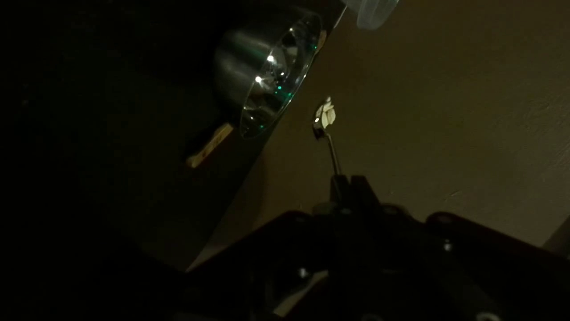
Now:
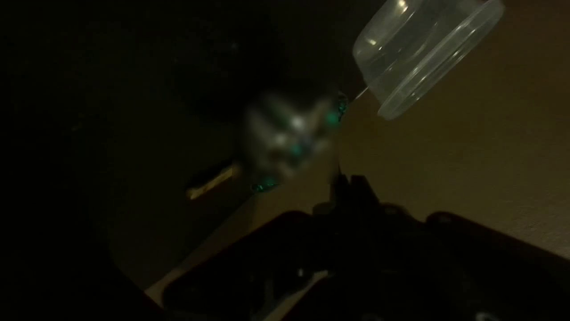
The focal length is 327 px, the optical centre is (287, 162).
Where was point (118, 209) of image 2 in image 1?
[121, 194]
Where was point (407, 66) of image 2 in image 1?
out of view
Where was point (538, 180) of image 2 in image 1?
[541, 60]
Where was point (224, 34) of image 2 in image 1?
out of view
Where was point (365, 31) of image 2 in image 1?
out of view
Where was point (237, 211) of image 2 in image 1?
[247, 176]
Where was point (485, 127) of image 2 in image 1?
[475, 19]
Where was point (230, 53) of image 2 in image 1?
out of view
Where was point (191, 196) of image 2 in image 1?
[192, 164]
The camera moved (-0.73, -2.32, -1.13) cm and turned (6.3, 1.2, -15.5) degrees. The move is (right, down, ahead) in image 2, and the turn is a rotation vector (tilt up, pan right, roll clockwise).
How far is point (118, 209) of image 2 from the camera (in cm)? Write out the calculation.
Same point in image 1: (121, 194)
Lens distortion: small
Without the rotation = (121, 194) rotated by (-6.3, -1.2, 15.5) degrees = (103, 183)
Disparity in y = 183 - 209 = -26 px
Pixels from centre = 183 - 162 = 21 px
Depth = (focal length · move down - pixels from centre · move ahead) / disparity = (327 · (-2.32) - 21 · (-1.13)) / (-26) = (-758.64 - (-23.73)) / (-26) = -734.91 / (-26) = 28.3 cm
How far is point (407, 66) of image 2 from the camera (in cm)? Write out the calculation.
Same point in image 1: out of view, so can't triangulate
Depth ≈ 31.3 cm
